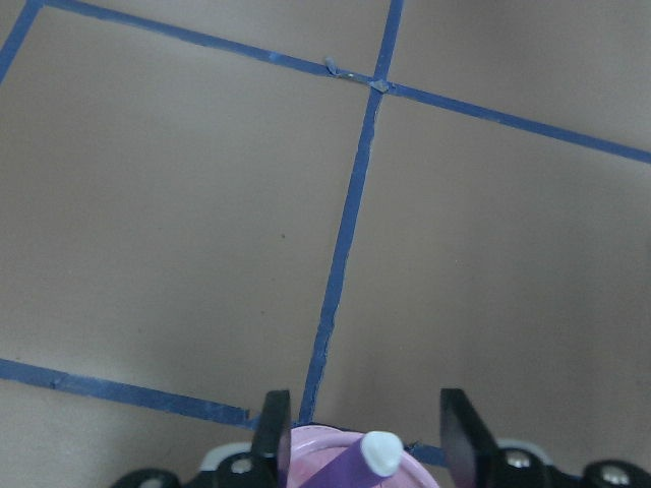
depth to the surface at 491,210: 12.8 inches
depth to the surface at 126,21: 13.0 inches
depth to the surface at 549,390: 11.6 inches
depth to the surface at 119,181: 11.7 inches
